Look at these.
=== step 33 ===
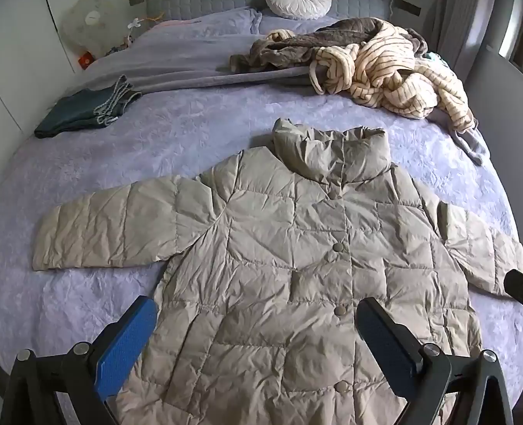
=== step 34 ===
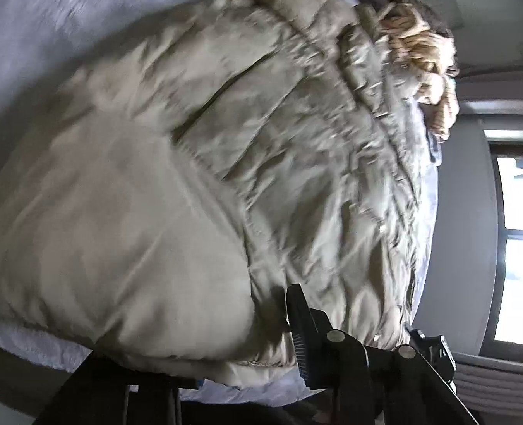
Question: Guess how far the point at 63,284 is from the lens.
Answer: around 5.8 cm

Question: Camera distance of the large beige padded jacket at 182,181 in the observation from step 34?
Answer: around 10.8 cm

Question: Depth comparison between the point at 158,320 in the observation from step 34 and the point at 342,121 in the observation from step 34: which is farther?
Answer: the point at 342,121 in the observation from step 34

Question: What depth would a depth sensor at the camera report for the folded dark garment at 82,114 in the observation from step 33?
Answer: around 55.3 cm

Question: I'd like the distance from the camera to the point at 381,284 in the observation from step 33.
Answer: around 30.7 cm

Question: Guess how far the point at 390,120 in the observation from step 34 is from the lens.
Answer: around 31.9 cm

